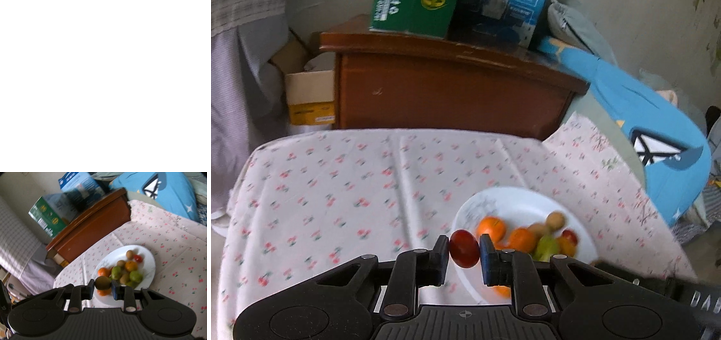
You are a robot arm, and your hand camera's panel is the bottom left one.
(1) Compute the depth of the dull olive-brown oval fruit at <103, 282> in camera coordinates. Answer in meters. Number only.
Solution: 0.132
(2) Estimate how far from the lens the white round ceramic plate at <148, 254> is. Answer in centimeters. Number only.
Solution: 24.0
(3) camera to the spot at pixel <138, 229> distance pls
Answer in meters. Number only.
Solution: 0.359
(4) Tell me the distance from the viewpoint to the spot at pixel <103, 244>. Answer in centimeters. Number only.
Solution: 43.9
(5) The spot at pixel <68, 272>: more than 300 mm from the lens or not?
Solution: Yep
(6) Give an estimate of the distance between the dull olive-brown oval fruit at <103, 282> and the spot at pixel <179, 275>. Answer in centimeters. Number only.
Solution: 17.3
